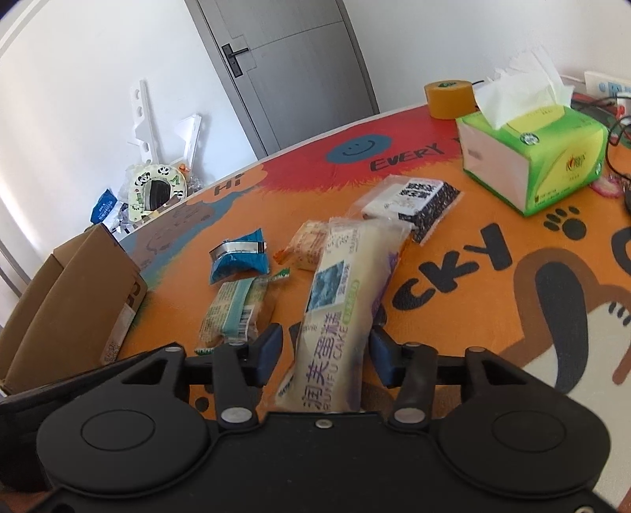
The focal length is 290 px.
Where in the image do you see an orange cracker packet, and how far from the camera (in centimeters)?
(312, 247), 22.1 centimeters

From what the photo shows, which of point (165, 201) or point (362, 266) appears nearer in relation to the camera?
point (362, 266)

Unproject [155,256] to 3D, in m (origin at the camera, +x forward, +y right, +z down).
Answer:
(0.367, -0.238, -0.006)

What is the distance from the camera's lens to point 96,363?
19.8cm

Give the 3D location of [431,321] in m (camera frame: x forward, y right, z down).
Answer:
(0.167, 0.064, 0.036)

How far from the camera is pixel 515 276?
165mm

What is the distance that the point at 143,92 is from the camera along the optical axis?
1.330 metres

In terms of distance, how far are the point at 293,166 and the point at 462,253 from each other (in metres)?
0.298

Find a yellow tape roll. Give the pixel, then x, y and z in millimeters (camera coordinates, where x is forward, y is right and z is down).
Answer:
(450, 99), at (365, 188, -241)

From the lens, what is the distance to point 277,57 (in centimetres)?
145.4

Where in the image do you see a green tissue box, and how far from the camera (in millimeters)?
(532, 158), 159 millimeters

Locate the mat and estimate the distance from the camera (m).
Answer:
(473,300), 0.166 m

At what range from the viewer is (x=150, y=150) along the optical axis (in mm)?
1497

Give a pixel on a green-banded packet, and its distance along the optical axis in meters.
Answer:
(237,312), 0.197 meters

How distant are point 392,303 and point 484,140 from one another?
154mm

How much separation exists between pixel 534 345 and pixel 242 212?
337 mm

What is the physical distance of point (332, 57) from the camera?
1.520m

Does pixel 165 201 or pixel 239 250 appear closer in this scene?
pixel 239 250

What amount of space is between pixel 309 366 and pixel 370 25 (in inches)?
66.79

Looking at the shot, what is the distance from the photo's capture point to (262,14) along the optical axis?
4.139 ft

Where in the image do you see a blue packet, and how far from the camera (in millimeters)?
(239, 261), 245 millimeters

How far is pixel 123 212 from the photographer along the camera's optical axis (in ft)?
4.875

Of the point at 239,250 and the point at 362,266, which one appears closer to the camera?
the point at 362,266
